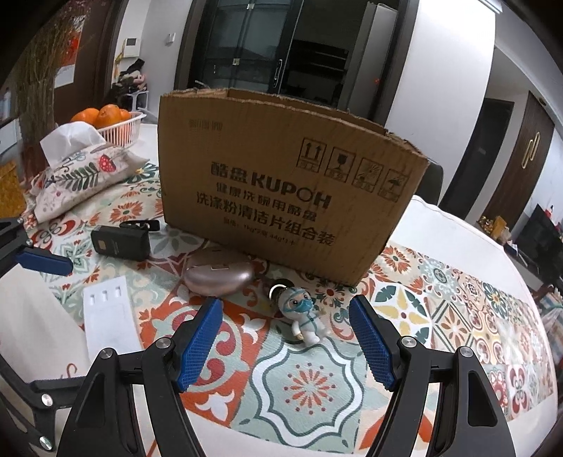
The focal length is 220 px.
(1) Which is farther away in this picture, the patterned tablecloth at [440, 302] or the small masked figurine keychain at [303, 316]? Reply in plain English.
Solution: Ranking the patterned tablecloth at [440, 302] and the small masked figurine keychain at [303, 316] by depth, the farther comes out as the patterned tablecloth.
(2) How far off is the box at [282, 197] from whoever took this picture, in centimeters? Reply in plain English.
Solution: The distance between the camera and the box at [282, 197] comes out to 17.1 centimetres.
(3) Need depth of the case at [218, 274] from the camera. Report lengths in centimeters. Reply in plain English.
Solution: The estimated depth of the case at [218, 274] from the camera is 16.5 centimetres.
